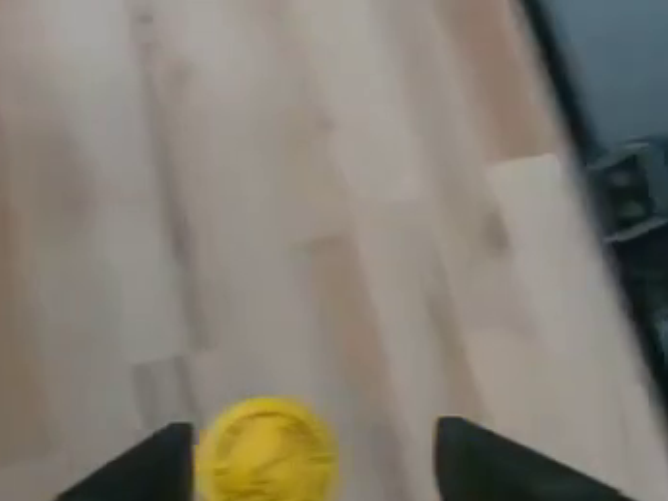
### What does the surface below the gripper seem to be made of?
Wood, or a wood-look material

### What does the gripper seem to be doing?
Probably reaching for the round yellow object

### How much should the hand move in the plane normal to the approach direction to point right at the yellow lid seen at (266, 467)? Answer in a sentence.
Centering the claw on the yellow lid seen at (266, 467) means moving it 1 centimetre left and 6 centimetres down.

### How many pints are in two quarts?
Four pints

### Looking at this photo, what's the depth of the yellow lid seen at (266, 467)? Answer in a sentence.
The yellow lid seen at (266, 467) has a depth from the camera of 21 centimetres.

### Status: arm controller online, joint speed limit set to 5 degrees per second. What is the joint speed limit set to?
The joint speed limit is set to 5 degrees per second.

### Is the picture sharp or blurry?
The picture is quite blurry, with soft edges throughout.

